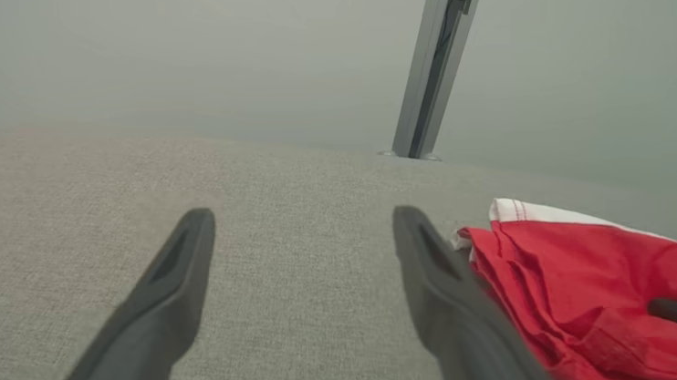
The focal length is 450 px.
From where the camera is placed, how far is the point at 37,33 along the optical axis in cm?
65.8

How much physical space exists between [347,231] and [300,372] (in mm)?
120

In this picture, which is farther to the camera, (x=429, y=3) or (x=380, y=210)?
(x=429, y=3)

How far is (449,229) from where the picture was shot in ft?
1.082

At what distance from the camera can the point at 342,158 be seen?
1.424 ft

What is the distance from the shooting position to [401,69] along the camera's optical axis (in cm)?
68.4

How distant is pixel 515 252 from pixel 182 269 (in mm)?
219

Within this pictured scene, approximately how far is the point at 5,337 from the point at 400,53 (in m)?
0.599

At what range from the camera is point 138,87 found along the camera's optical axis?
0.702m

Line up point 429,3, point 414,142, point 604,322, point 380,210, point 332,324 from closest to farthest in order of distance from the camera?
point 604,322 → point 332,324 → point 380,210 → point 429,3 → point 414,142

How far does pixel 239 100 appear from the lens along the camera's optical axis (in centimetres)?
71.2

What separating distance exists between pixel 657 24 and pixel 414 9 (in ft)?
1.133

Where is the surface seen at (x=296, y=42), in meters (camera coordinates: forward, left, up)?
(0.664, 0.064, 0.220)

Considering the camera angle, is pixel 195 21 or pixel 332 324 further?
pixel 195 21

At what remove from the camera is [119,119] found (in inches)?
28.76

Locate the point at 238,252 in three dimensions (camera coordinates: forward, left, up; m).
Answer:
(0.273, 0.062, -0.039)

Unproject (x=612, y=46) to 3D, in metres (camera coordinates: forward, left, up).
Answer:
(0.666, -0.398, 0.210)

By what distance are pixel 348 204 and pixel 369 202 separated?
0.68 inches

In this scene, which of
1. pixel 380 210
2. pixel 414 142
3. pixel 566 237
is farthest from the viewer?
pixel 414 142

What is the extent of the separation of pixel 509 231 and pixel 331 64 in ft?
1.564

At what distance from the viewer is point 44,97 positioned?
0.710m

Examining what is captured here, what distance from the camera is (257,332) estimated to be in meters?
0.223
